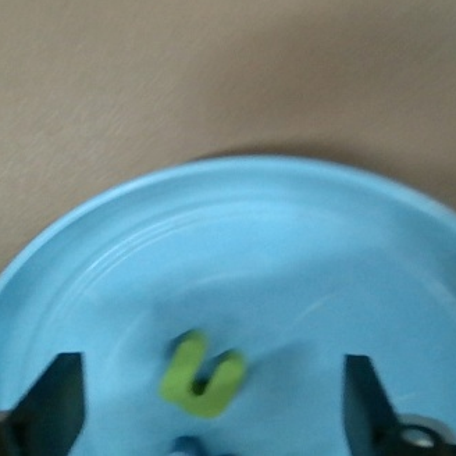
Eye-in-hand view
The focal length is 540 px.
> Move the jaws to point at the blue plate near <305, 263>: how far each way? Reply in plain English.
Getting the TCP in line with the blue plate near <305, 263> takes 2.9 cm right and 3.7 cm up.
> How far in the gripper's pointing direction does the blue plate near <305, 263> lie beyond the fingertips? Reply in plain English.
Only counting the approach direction, the blue plate near <305, 263> is forward of the fingertip plane by 1.3 cm.
